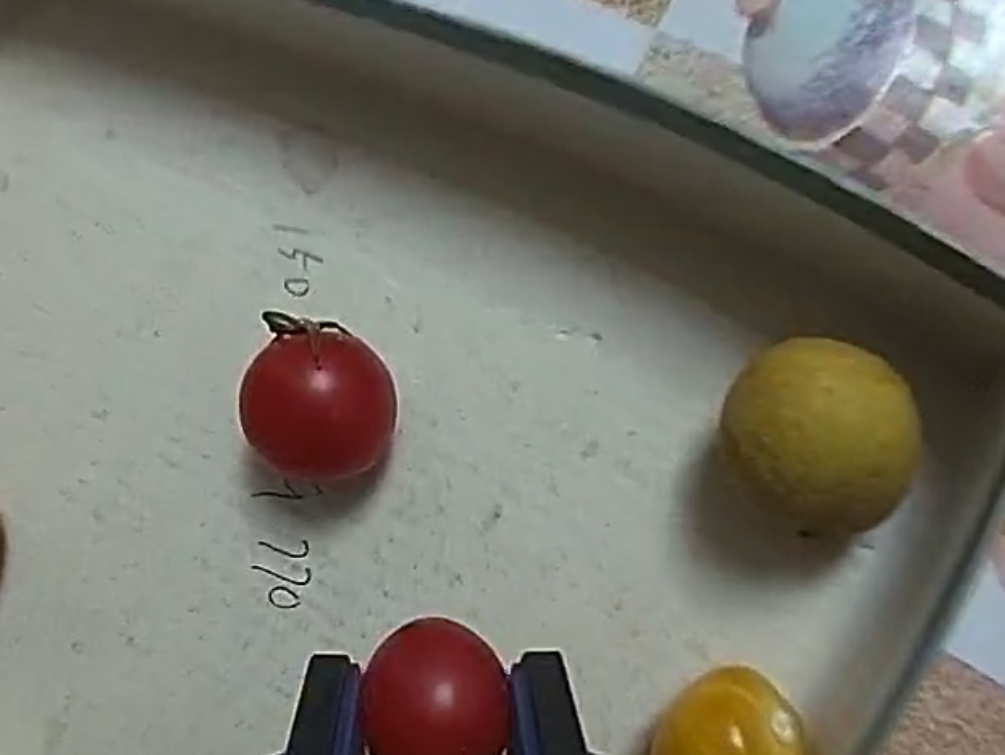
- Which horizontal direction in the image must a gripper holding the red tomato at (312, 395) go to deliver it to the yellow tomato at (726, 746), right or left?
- Right
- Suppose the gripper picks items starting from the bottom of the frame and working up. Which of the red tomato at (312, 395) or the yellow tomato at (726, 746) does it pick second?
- The red tomato
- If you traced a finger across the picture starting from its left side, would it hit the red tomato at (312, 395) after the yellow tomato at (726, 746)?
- No
